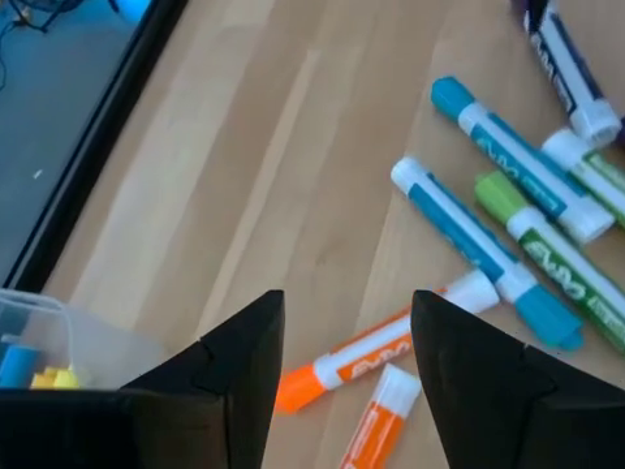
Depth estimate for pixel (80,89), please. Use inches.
About 82.5 in from the camera.
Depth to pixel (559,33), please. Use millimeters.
Around 234 mm.
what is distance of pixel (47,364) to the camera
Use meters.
Maybe 0.281 m.
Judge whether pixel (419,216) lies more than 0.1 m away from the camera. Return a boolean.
True
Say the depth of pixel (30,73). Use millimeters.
The depth is 2327 mm.
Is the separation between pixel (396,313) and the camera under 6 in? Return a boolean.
False
